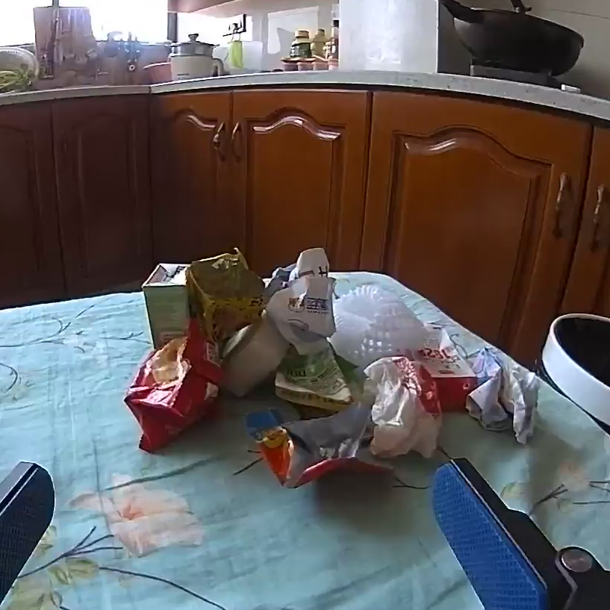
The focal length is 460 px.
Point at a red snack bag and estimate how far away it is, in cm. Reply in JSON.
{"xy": [172, 392], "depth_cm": 27.1}
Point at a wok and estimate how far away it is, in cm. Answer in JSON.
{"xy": [500, 38], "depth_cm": 69.7}
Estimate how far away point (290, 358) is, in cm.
32.8
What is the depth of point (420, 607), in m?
0.176
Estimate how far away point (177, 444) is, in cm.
28.7
